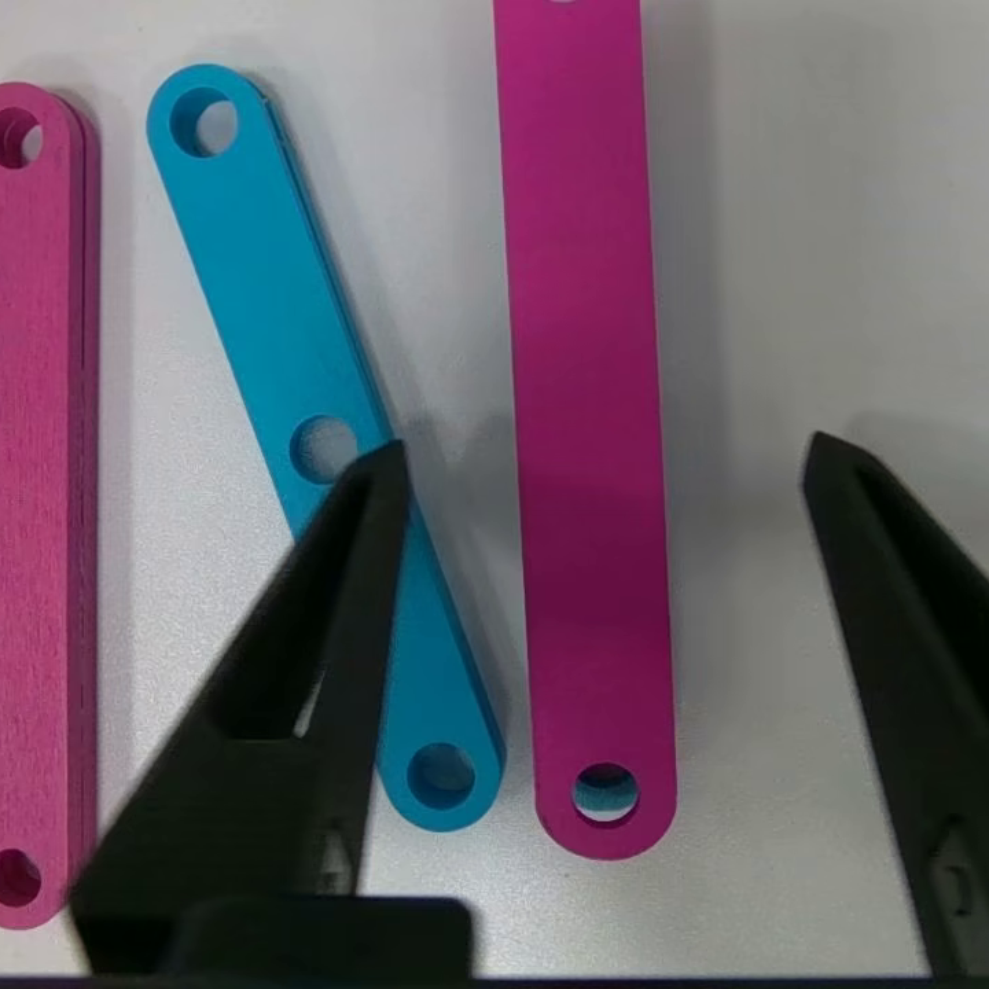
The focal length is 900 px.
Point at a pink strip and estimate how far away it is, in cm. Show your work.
Pixel: (565, 43)
Endpoints: (517, 431), (660, 424)
Size in pixels = √((660 - 517)² + (431 - 424)²) = 143 px
True size ≈ 2.0 cm
Distance from the camera = focal length · true size / size in pixels = 900 · 2.0 / 143 = 12.6 cm
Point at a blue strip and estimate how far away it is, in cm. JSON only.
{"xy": [241, 208], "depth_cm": 13.0}
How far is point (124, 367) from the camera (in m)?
0.14
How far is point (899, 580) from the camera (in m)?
0.10
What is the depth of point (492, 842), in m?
0.14
